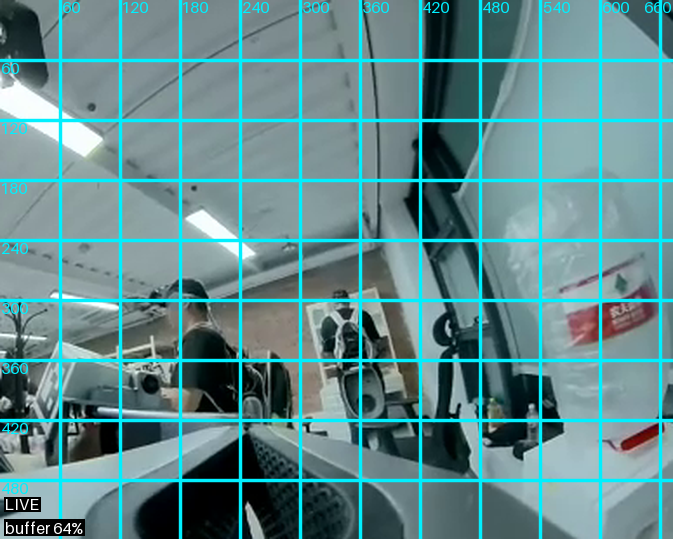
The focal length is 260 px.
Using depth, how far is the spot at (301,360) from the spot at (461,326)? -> 228 cm
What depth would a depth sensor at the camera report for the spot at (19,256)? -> 161 cm
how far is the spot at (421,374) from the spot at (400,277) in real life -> 131 cm
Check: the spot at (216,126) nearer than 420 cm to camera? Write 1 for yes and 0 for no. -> 1
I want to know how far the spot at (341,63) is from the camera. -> 167 cm
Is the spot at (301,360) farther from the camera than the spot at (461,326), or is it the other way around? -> the spot at (301,360)
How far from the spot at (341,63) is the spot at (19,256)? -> 380 cm
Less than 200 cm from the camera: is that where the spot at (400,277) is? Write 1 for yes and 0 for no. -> 0
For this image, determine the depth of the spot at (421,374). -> 343 cm
